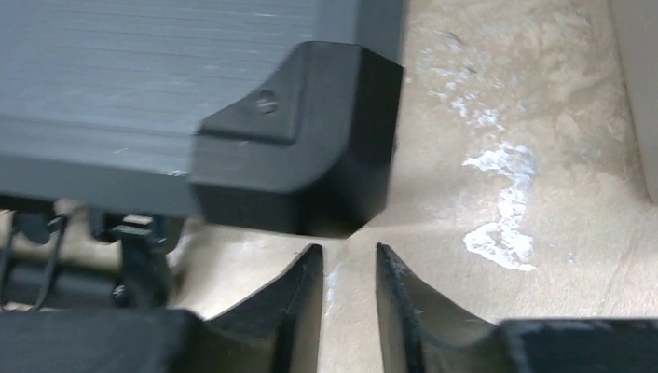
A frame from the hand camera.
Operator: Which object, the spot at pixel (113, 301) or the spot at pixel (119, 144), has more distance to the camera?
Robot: The spot at pixel (113, 301) is deeper.
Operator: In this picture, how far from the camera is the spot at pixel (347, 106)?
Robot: About 97 millimetres from the camera.
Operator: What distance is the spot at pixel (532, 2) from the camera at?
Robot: It's about 189 millimetres away.
